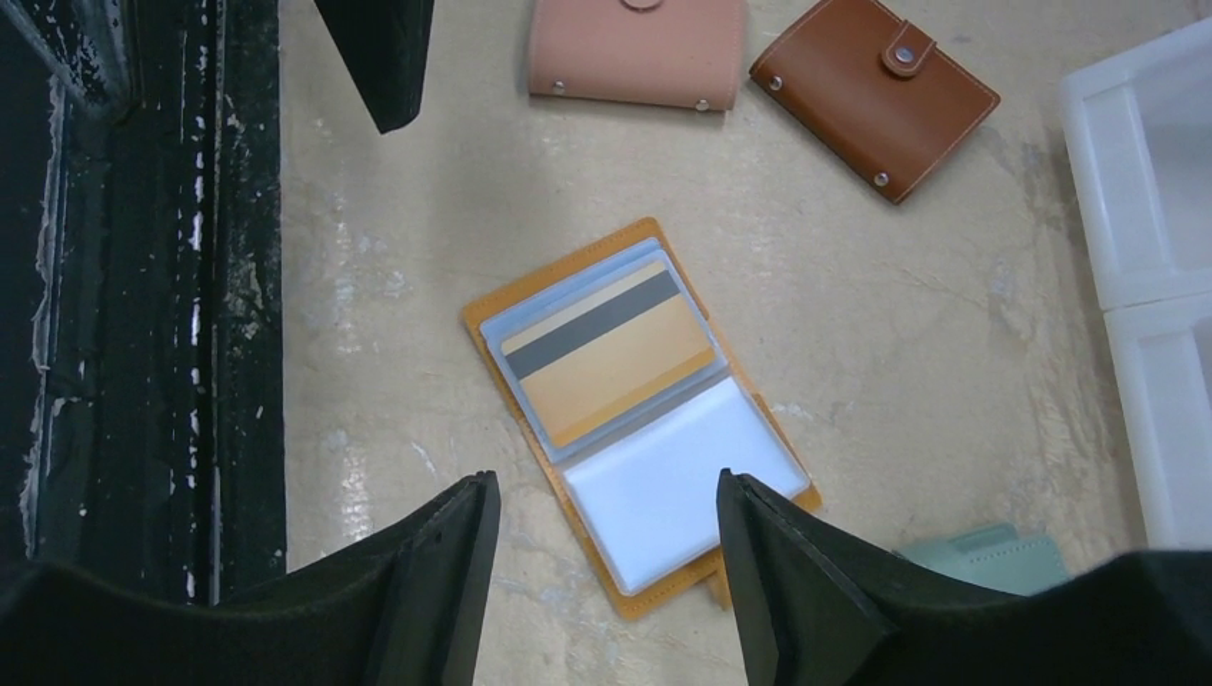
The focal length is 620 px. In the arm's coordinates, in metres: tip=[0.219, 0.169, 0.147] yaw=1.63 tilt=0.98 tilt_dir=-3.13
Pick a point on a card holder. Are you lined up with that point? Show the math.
Card holder: pixel (633, 470)
Where the gripper would land, going straight down: (586, 503)
Offset right in the image ≈ 0.021 m
Offset up in the image ≈ 0.014 m
Image right, in the arm's axes = (cos(yaw), sin(yaw)) = (cos(1.63), sin(1.63)) = (-0.059, 0.998)
Image up, in the arm's axes = (-sin(yaw), cos(yaw)) = (-0.998, -0.059)
Move = offset right × image right + offset up × image up = 0.021 × (-0.059, 0.998) + 0.014 × (-0.998, -0.059) = (-0.015, 0.020) m
New position = tip + move = (0.219, 0.169) + (-0.015, 0.020) = (0.204, 0.189) m
Distance to move = √((-0.015)² + 0.020²) = 0.025 m
Lined up (within 0.02 m)? 0.025 ≥ 0.02, so no
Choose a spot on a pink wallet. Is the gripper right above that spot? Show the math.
Pink wallet: pixel (629, 50)
Where the gripper would land, going straight down: (586, 503)
Offset right in the image ≈ 0.019 m
Offset up in the image ≈ 0.217 m
Image right, in the arm's axes = (cos(yaw), sin(yaw)) = (cos(1.63), sin(1.63)) = (-0.059, 0.998)
Image up, in the arm's axes = (-sin(yaw), cos(yaw)) = (-0.998, -0.059)
Move = offset right × image right + offset up × image up = 0.019 × (-0.059, 0.998) + 0.217 × (-0.998, -0.059) = (-0.218, 0.006) m
New position = tip + move = (0.219, 0.169) + (-0.218, 0.006) = (0.001, 0.175) m
Distance to move = √((-0.218)² + 0.006²) = 0.218 m
Lined up (within 0.02 m)? 0.218 ≥ 0.02, so no
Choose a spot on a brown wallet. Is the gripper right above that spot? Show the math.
Brown wallet: pixel (861, 75)
Where the gripper would land, going straight down: (586, 503)
Offset right in the image ≈ 0.138 m
Offset up in the image ≈ 0.211 m
Image right, in the arm's axes = (cos(yaw), sin(yaw)) = (cos(1.63), sin(1.63)) = (-0.059, 0.998)
Image up, in the arm's axes = (-sin(yaw), cos(yaw)) = (-0.998, -0.059)
Move = offset right × image right + offset up × image up = 0.138 × (-0.059, 0.998) + 0.211 × (-0.998, -0.059) = (-0.219, 0.125) m
New position = tip + move = (0.219, 0.169) + (-0.219, 0.125) = (0.000, 0.294) m
Distance to move = √((-0.219)² + 0.125²) = 0.252 m
Lined up (within 0.02 m)? 0.252 ≥ 0.02, so no
